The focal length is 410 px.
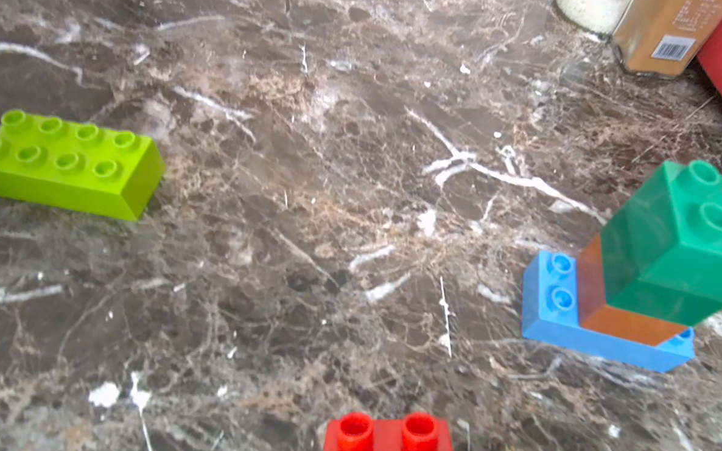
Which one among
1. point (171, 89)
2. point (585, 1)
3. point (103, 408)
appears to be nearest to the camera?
point (103, 408)

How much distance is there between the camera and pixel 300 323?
17.2 centimetres

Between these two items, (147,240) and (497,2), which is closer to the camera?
(147,240)

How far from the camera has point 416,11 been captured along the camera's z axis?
30.8cm

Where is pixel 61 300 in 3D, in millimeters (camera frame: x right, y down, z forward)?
(-120, 29, 173)

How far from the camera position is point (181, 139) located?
22.5 cm

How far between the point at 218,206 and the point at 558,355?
168 millimetres

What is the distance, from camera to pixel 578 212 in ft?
0.70

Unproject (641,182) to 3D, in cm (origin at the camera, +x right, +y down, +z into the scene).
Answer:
(16.4, -2.3, 22.8)

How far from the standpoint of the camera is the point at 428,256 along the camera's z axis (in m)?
0.19

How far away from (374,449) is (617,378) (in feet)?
0.42

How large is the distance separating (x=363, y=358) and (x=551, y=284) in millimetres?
84

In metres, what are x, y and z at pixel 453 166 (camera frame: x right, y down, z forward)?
(0.053, -0.030, 0.226)

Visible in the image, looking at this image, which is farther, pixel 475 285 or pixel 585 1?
pixel 585 1

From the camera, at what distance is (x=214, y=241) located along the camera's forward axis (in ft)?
0.63

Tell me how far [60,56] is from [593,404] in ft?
1.06

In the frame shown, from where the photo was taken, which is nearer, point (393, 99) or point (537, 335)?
point (537, 335)

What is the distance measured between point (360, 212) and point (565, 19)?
24.3 centimetres

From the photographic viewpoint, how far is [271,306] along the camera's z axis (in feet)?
0.58

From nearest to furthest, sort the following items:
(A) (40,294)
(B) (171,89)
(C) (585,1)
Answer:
1. (A) (40,294)
2. (B) (171,89)
3. (C) (585,1)

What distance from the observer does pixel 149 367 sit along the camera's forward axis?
0.16m

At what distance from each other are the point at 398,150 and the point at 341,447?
0.538ft

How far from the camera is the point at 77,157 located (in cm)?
18.3
